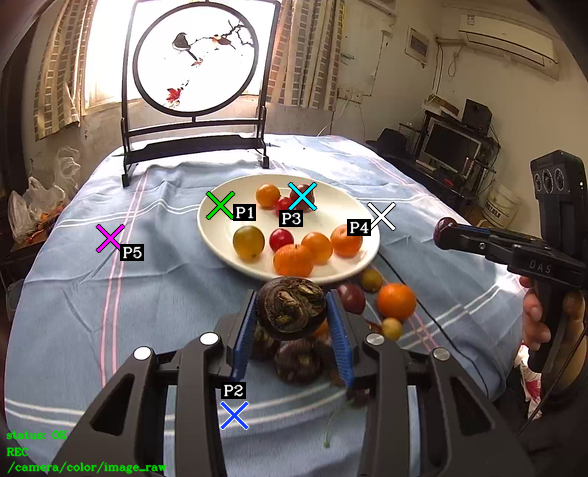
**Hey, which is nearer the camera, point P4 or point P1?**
point P1

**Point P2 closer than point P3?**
yes

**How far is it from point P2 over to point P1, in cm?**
28.1

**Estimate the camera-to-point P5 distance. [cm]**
25.6

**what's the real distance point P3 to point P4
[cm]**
17.4

